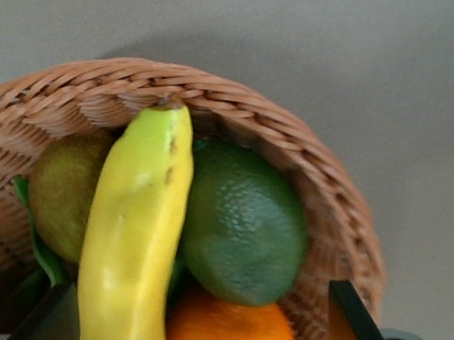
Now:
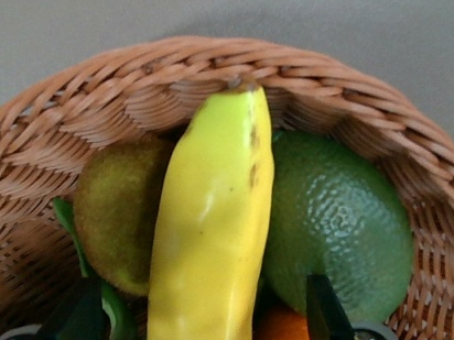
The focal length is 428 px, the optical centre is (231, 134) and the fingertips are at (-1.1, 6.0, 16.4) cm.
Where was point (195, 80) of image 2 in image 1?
[136, 94]
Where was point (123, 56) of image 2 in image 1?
[80, 68]
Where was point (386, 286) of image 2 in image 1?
[275, 274]
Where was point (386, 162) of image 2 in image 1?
[292, 173]
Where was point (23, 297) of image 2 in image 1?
out of view
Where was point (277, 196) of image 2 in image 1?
[194, 193]
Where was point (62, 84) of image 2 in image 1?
[27, 85]
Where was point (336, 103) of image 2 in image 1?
[248, 125]
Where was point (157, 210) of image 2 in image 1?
[93, 196]
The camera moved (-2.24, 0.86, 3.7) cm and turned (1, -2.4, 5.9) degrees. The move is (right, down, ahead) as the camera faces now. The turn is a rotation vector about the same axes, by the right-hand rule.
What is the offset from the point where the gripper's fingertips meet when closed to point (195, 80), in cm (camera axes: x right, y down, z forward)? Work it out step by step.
In image 1: (136, 94)
Lens distortion: small
With the camera's turn undone = (136, 94) rotated by (-1, 2.4, -5.9) degrees = (152, 111)
Parallax in x = 152 - 195 = -43 px
Pixels from centre = 152 - 231 = -79 px
Depth = (focal length × move right - pixels from centre × move ahead) / parallax = (428 × (-2.24) - (-79) × 3.7) / (-43) = (-958.72 - (-292.3)) / (-43) = -666.42 / (-43) = 15.5 cm
Right of the camera = (x - centre x) × depth / focal length = (195 - 231) × 15.5 / 428 = -1.3 cm
Down from the camera = (y - centre y) × depth / focal length = (80 - 134) × 15.5 / 428 = -2.0 cm
Offset = (right, down, depth) - fingertips = (-1.3, -2.0, 15.5) - (-1.1, 6.0, 16.4) = (-0.2, -8.0, -0.9) cm
Between the fingers? no
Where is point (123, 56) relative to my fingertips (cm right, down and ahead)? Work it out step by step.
In image 1: (80, 68)
Lens distortion: small
With the camera's turn undone = (80, 68) rotated by (-1, 2.4, -5.9) degrees = (95, 91)
Parallax in y = 91 - 56 = 35 px
Pixels from centre = 91 - 134 = -43 px
Depth = (focal length × move down - pixels from centre × move ahead) / parallax = (428 × 0.86 - (-43) × 3.7) / 35 = (368.08 - (-159.1)) / 35 = 527.18 / 35 = 15.1 cm
Right of the camera = (x - centre x) × depth / focal length = (123 - 231) × 15.1 / 428 = -3.8 cm
Down from the camera = (y - centre y) × depth / focal length = (56 - 134) × 15.1 / 428 = -2.8 cm
Offset = (right, down, depth) - fingertips = (-3.8, -2.8, 15.1) - (-1.1, 6.0, 16.4) = (-2.7, -8.8, -1.3) cm
Between the fingers? no
